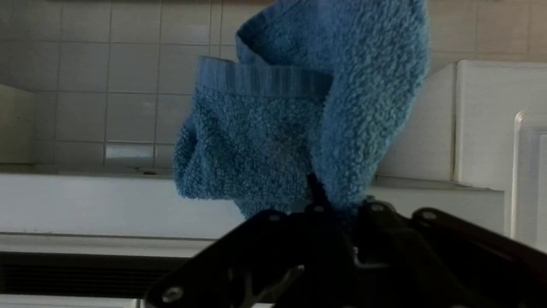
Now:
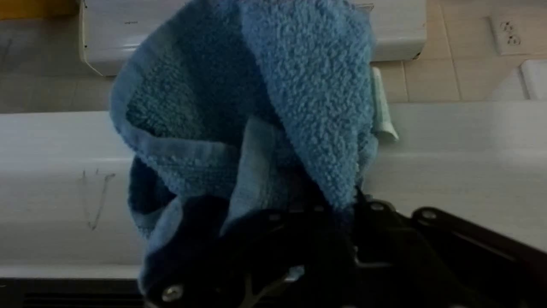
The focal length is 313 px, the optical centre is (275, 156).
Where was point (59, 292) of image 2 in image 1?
[29, 263]
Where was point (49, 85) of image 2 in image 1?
out of view
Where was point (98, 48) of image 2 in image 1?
out of view
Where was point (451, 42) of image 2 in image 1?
out of view
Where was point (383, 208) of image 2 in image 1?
on the gripper
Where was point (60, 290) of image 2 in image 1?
[29, 262]
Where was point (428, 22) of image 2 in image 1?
out of view
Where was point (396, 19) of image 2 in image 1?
out of view
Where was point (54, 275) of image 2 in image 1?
[22, 250]
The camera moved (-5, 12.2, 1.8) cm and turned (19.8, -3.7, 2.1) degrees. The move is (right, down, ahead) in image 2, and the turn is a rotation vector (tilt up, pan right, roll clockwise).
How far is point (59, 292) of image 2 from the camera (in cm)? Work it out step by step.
Match in image 1: (29, 263)
Lens distortion: small
Without the rotation = (29, 263) rotated by (-19.8, 3.7, -2.1) degrees = (20, 407)
Shift in y = 407 - 292 = 115 px
Pixels from centre = 407 - 156 = 251 px
Depth = (focal length * move down - pixels from centre * move ahead) / shift = (313 * 12.2 - 251 * 1.8) / 115 = (3818.6 - 451.8) / 115 = 3366.8 / 115 = 29.3 cm
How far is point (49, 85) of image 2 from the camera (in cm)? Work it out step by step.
Match in image 1: out of view, so can't triangulate
Estimated depth ~ 78.4 cm
